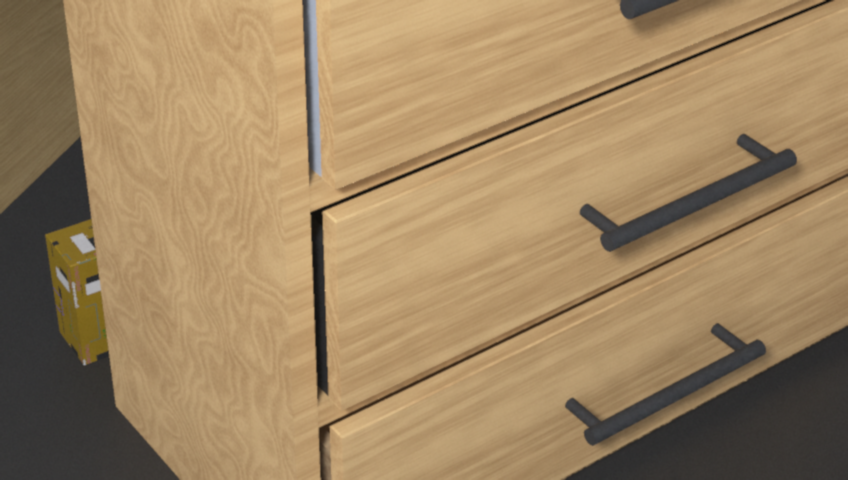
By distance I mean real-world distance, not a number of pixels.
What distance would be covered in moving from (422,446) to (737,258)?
9.62 inches

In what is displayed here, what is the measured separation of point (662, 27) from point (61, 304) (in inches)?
19.24

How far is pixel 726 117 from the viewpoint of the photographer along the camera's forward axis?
102.8cm

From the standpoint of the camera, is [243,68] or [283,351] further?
[283,351]

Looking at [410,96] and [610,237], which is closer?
[410,96]

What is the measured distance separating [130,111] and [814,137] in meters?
0.42

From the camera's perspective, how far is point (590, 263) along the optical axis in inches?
40.13

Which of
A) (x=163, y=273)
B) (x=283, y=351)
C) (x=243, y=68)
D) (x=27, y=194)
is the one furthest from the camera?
(x=27, y=194)

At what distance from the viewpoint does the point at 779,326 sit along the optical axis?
3.880ft

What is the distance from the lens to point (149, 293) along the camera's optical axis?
1060mm

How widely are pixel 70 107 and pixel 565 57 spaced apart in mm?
2157

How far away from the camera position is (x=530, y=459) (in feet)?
3.55

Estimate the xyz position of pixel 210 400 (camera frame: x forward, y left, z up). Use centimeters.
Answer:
(104.0, 12.5, -9.4)

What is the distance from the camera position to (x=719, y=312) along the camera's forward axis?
44.45 inches

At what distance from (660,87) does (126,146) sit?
0.986ft

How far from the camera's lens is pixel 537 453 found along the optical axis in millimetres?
1084

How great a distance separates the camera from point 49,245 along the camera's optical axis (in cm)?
119.8

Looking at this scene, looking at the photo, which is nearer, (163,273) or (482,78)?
(482,78)

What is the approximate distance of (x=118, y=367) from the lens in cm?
115.7

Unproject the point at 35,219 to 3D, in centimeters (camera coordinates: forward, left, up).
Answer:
(135.7, 29.6, 1.6)

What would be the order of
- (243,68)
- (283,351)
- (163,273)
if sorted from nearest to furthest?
1. (243,68)
2. (283,351)
3. (163,273)

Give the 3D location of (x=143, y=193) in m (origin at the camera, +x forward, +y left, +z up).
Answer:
(1.010, 0.159, 0.026)

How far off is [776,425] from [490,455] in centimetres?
23.1
